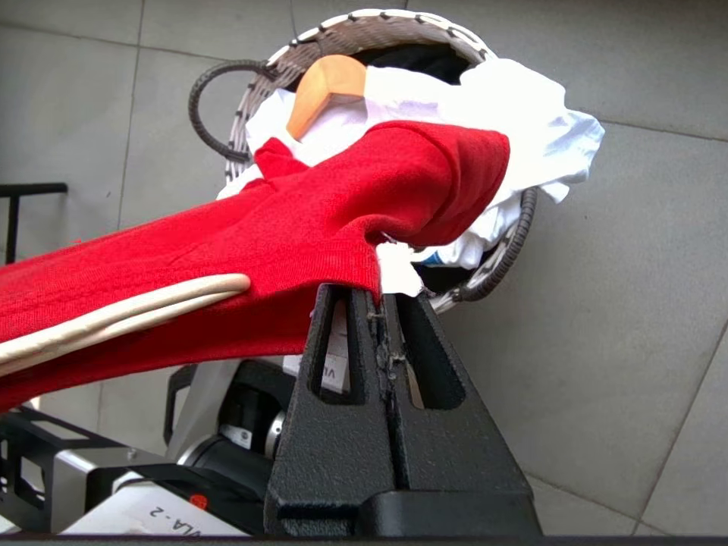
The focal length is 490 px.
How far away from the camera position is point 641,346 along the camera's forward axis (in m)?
0.821

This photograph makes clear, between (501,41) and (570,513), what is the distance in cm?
82.4

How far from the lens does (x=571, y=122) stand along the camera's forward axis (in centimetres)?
47.4

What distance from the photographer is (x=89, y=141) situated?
3.889 feet

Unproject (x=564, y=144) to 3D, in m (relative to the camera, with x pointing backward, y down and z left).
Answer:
(-0.489, -0.125, -0.193)

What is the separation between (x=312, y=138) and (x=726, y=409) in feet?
2.450

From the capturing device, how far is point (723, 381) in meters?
0.786

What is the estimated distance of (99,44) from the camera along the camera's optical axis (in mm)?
1125

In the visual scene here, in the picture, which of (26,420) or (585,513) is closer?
(26,420)

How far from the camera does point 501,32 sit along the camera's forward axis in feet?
2.702

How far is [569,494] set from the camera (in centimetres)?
88.8

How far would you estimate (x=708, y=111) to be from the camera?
0.745 m

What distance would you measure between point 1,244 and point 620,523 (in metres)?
1.688

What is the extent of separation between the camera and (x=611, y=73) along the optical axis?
780mm

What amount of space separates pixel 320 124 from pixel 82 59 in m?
0.913

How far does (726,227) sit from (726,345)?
17.8cm

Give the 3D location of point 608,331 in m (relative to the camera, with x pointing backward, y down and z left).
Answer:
(-0.835, 0.097, -0.400)

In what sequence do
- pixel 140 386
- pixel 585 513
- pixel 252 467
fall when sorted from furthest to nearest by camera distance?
pixel 140 386
pixel 585 513
pixel 252 467

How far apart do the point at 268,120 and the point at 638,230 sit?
0.596 meters

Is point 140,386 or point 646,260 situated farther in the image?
point 140,386

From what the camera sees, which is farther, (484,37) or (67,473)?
(484,37)

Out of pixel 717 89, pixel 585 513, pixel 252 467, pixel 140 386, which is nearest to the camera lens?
pixel 252 467

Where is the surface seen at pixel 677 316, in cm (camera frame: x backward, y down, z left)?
(-79.7, 6.8, -48.6)
